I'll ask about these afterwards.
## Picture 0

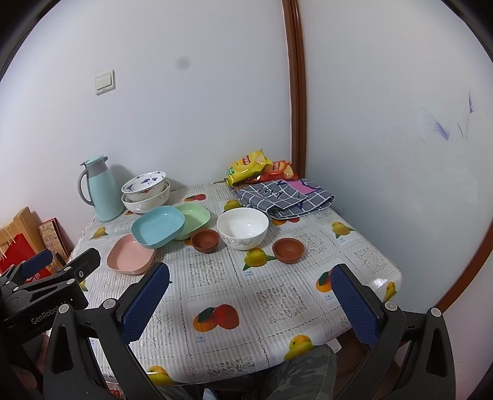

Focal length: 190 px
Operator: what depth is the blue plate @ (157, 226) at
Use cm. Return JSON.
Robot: {"result_cm": 47.0}
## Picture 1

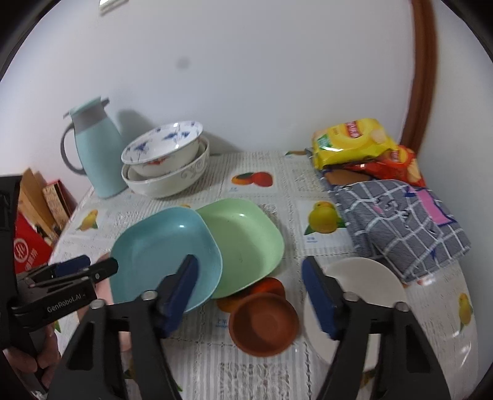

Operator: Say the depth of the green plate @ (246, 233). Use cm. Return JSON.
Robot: {"result_cm": 28.2}
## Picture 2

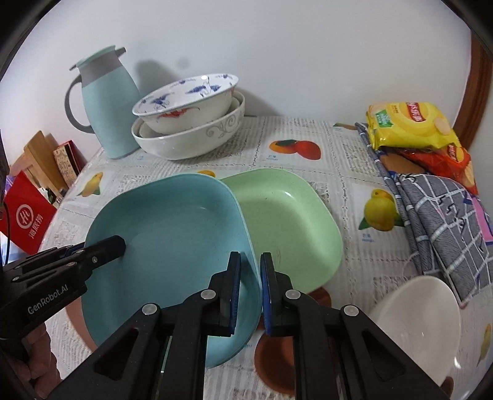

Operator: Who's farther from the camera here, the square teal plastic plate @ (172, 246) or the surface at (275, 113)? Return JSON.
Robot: {"result": "surface at (275, 113)"}
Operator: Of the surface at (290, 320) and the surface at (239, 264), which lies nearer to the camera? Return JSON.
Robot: {"result": "surface at (290, 320)"}
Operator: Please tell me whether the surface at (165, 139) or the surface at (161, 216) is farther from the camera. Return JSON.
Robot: {"result": "surface at (165, 139)"}
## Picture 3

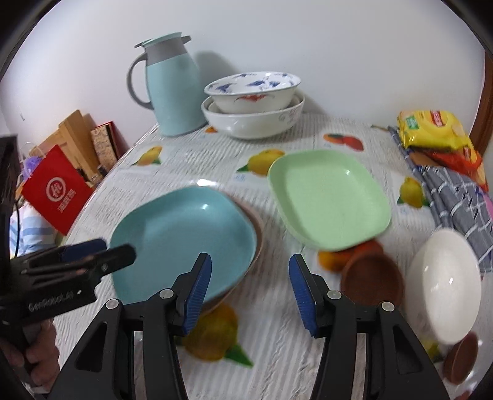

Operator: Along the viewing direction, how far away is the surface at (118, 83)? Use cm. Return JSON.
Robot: {"result_cm": 40.9}
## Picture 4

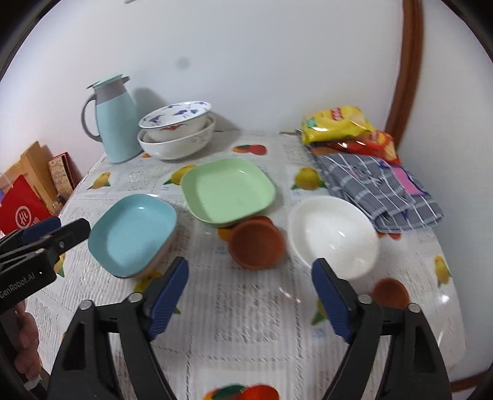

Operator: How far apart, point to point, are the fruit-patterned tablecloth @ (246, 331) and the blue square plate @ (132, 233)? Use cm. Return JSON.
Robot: {"result_cm": 22.2}
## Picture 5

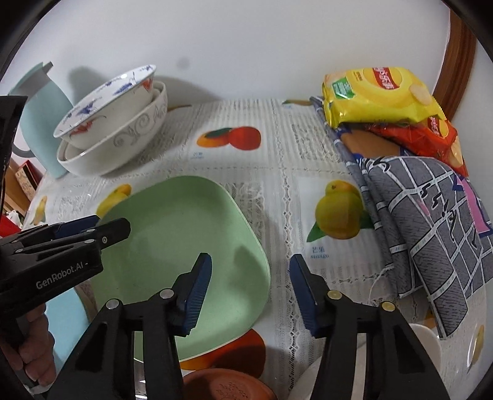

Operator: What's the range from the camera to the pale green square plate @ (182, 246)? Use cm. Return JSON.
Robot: {"result_cm": 15.5}
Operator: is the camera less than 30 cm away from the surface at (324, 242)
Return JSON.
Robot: {"result": true}
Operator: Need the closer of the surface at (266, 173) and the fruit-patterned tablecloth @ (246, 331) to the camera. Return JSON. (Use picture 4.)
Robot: {"result": "fruit-patterned tablecloth @ (246, 331)"}
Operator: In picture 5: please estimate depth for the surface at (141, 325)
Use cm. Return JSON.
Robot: {"result_cm": 5.9}
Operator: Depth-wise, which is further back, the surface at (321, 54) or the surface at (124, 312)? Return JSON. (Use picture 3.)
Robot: {"result": "surface at (321, 54)"}
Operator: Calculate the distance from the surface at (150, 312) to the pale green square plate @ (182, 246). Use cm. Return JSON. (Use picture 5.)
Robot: {"result_cm": 9.7}
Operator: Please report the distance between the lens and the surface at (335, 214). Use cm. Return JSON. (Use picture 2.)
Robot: {"result_cm": 20.8}
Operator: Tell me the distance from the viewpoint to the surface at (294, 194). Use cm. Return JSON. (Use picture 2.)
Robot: {"result_cm": 21.8}
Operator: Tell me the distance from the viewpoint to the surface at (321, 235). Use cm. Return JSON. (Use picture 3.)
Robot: {"result_cm": 20.1}
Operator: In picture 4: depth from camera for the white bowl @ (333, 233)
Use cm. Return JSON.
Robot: {"result_cm": 25.0}
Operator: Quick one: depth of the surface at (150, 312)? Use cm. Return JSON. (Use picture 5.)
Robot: {"result_cm": 6.1}
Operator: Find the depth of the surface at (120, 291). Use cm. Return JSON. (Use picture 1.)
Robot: {"result_cm": 16.9}
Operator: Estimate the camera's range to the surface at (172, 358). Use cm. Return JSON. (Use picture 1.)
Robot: {"result_cm": 15.6}
